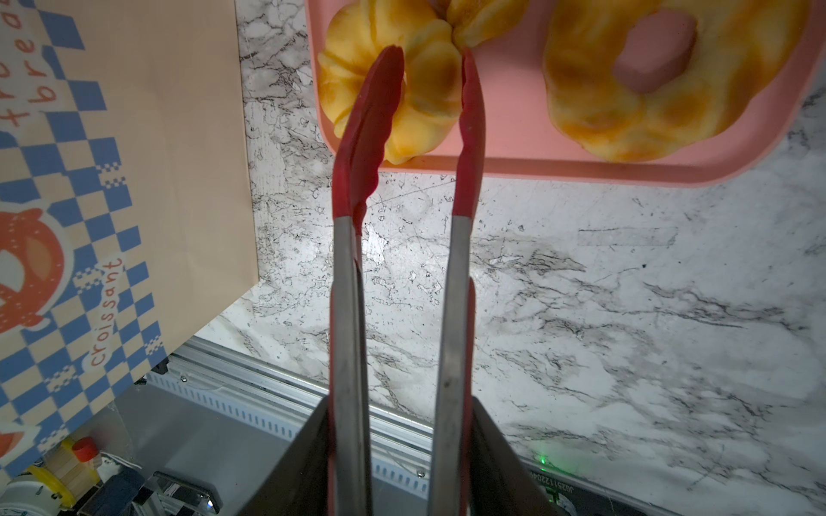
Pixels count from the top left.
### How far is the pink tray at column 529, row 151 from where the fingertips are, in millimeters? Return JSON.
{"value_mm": 171}

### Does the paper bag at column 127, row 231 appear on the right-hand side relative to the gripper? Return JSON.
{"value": false}

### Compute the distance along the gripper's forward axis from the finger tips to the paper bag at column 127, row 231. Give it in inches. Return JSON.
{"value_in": 3.6}

